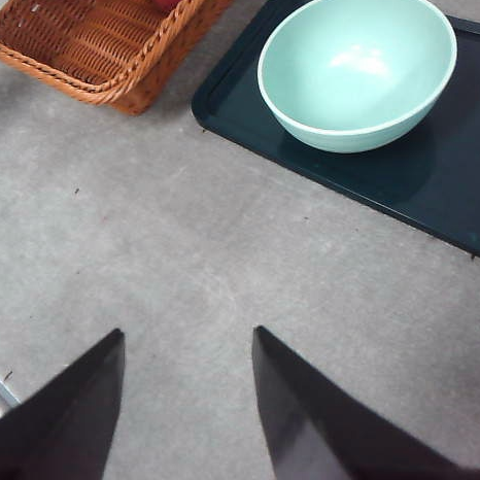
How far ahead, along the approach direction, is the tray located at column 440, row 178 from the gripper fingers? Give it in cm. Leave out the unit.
19.4
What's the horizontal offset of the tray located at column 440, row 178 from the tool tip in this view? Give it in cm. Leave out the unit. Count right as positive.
16.6
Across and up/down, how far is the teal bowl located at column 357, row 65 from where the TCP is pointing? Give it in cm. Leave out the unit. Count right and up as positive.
(13.0, 6.1)
